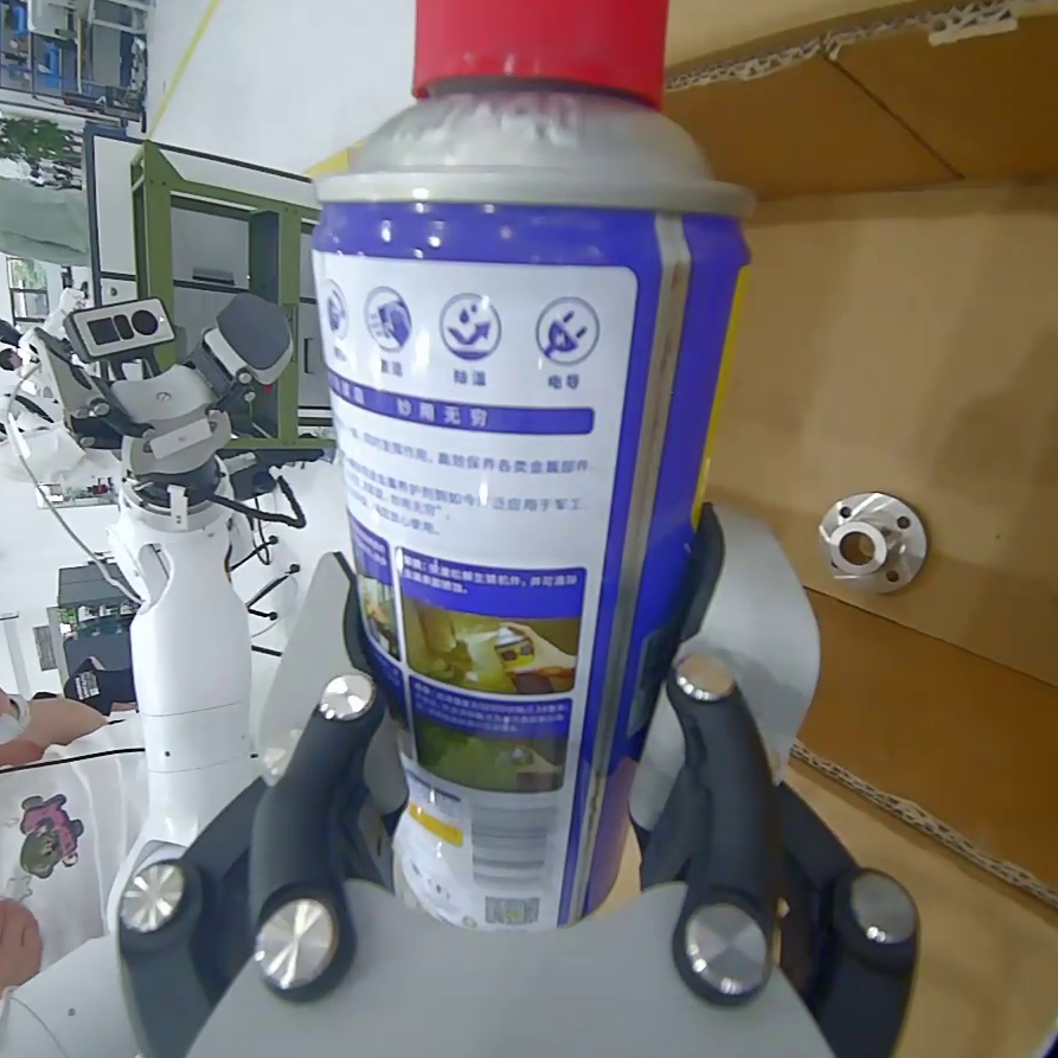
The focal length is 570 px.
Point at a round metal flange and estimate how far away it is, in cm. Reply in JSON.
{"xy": [874, 543], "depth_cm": 31.0}
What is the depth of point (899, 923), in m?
0.065
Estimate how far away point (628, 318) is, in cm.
6.5
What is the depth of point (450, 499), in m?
0.075
